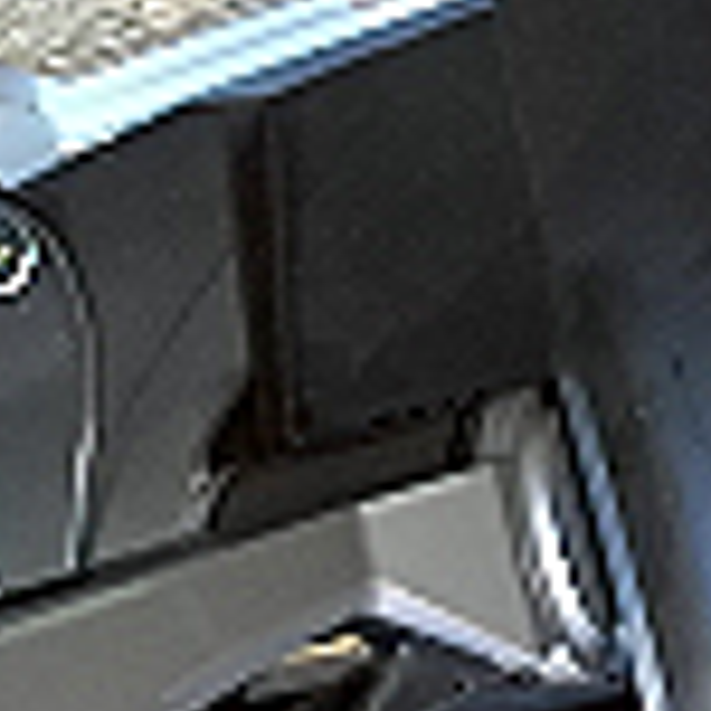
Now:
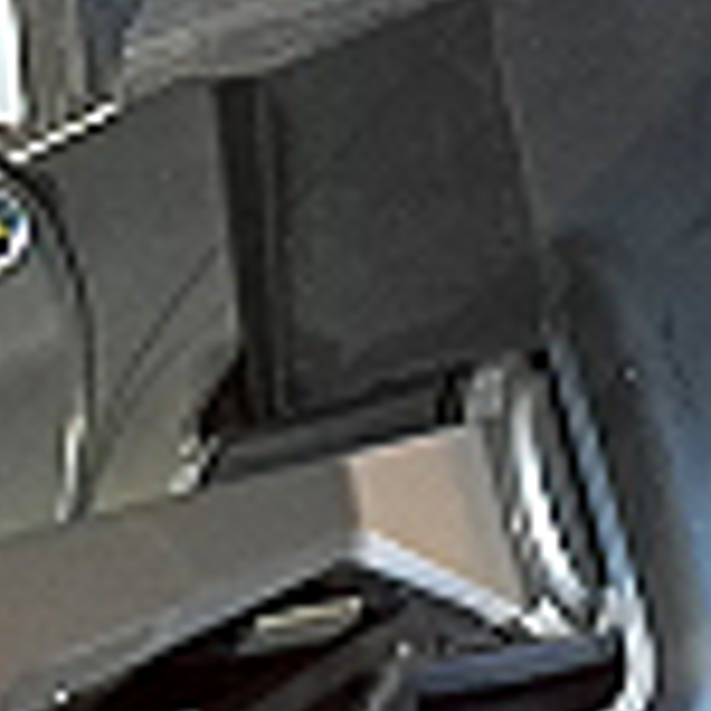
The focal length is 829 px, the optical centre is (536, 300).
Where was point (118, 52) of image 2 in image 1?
hidden
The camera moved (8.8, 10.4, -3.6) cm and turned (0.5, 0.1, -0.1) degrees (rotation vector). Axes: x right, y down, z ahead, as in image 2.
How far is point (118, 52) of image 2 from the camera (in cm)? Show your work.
In image 1: hidden, so can't triangulate
Depth by eye ≈ 88.2 cm
